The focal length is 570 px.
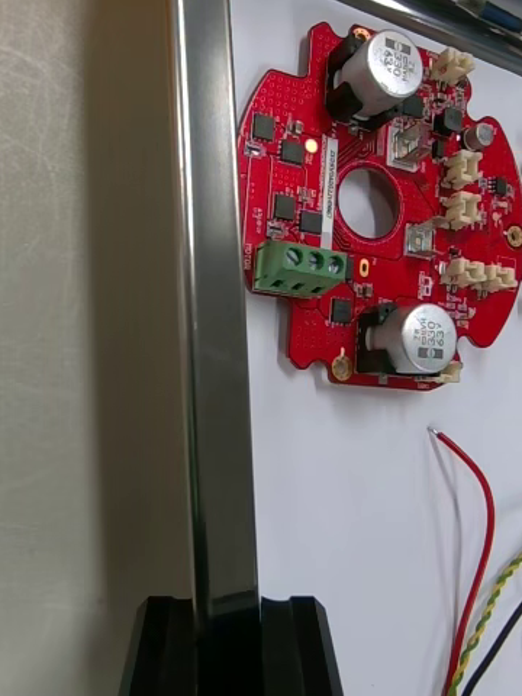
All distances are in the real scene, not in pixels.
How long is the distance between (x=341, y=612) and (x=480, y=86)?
163 millimetres

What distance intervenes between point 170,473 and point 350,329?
52 mm

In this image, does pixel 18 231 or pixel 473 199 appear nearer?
pixel 18 231

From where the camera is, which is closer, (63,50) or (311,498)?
(63,50)

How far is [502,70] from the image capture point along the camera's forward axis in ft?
0.618

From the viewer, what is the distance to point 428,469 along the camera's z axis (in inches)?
6.50

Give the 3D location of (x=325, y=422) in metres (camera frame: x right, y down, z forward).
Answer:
(0.016, 0.019, 0.144)

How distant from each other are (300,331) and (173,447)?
0.125ft

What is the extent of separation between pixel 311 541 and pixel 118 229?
3.42 inches

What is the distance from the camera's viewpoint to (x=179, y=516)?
126 millimetres

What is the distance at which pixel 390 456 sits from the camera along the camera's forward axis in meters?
0.157

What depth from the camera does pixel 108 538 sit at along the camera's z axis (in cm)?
11.7

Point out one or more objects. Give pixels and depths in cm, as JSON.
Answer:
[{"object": "circuit board", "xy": [369, 237], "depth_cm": 14.8}]

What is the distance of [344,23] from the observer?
151 millimetres

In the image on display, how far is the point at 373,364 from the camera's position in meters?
0.133

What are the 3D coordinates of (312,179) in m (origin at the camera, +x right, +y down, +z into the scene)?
(0.012, -0.038, 0.129)

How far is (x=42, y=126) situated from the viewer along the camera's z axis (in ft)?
0.363

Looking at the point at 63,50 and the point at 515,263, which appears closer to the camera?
the point at 63,50
